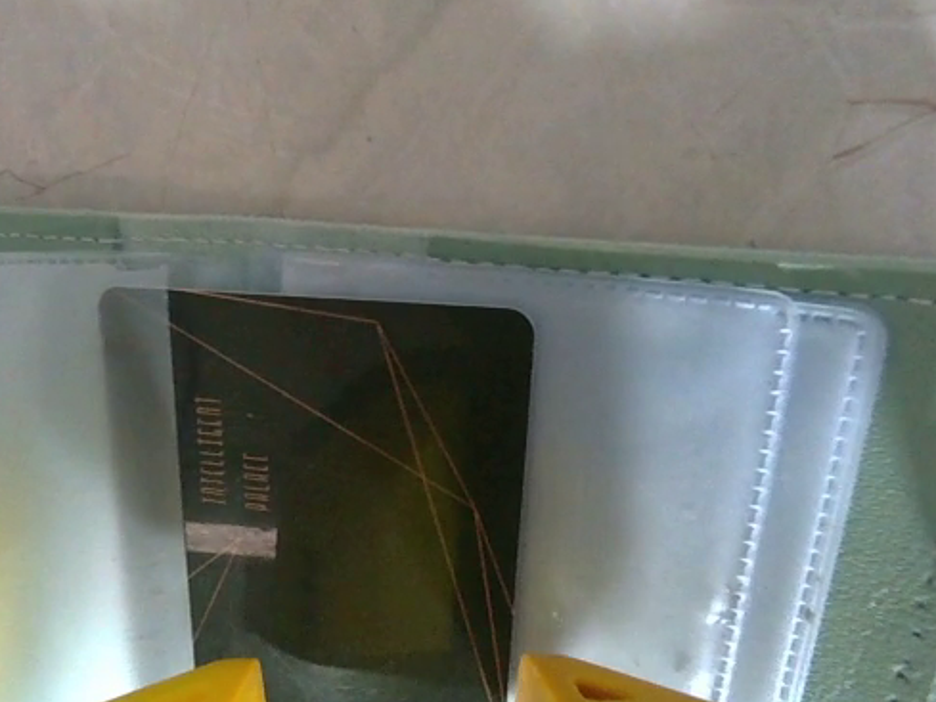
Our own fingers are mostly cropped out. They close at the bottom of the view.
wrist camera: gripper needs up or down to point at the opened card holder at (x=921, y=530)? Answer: Up.
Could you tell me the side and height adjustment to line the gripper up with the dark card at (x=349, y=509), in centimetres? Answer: Left: 0 centimeters and up: 2 centimeters.
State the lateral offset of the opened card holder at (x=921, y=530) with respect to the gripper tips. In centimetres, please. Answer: Right: 6 centimeters.
